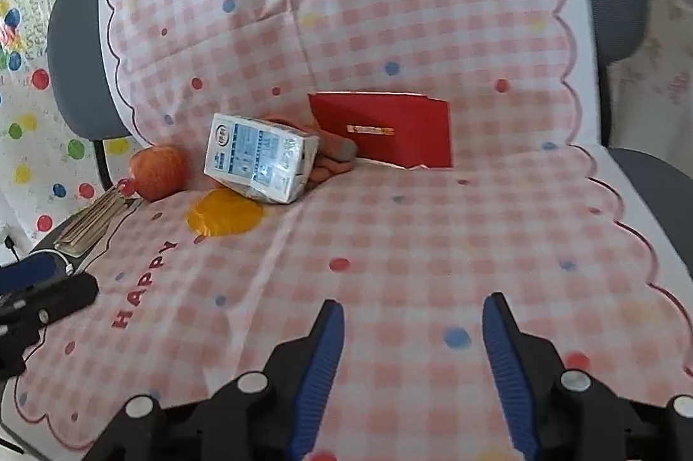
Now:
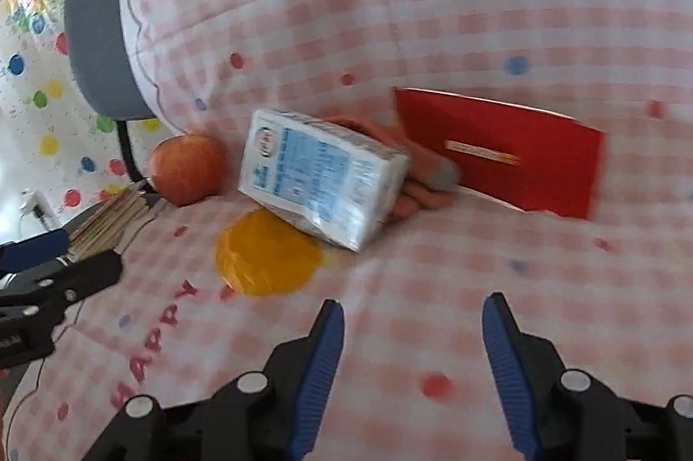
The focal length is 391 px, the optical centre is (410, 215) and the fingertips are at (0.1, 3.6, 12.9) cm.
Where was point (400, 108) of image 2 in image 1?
[313, 108]
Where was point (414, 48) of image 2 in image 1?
[320, 65]
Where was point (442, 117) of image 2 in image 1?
[342, 110]
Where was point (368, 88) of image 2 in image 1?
[290, 96]
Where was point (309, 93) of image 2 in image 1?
[250, 102]
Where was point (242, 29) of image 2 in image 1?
[201, 60]
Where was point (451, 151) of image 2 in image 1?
[350, 133]
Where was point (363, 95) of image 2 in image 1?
[287, 101]
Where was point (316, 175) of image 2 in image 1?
[257, 154]
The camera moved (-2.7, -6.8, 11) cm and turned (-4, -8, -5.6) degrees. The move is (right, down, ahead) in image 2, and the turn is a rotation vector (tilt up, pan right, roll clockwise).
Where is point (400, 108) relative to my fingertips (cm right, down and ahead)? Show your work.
Same point in image 1: (313, 108)
Lens distortion: too large to triangulate
Depth ≈ 29.2 cm
Right of the camera ≈ -0.8 cm
Down from the camera ≈ -8.2 cm
From the fingertips = (right, down, depth) − fingertips = (-0.8, -8.2, 29.2) − (0.1, 3.6, 12.9) = (-0.9, -11.8, 16.3) cm
Between the fingers? no
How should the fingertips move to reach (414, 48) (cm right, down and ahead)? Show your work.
Same point in image 1: (320, 65)
Lens distortion: too large to triangulate
Depth ≈ 26.4 cm
Right of the camera ≈ 0.3 cm
Down from the camera ≈ -12.0 cm
From the fingertips = (right, down, depth) − fingertips = (0.3, -12.0, 26.4) − (0.1, 3.6, 12.9) = (0.2, -15.6, 13.5) cm
Between the fingers? no
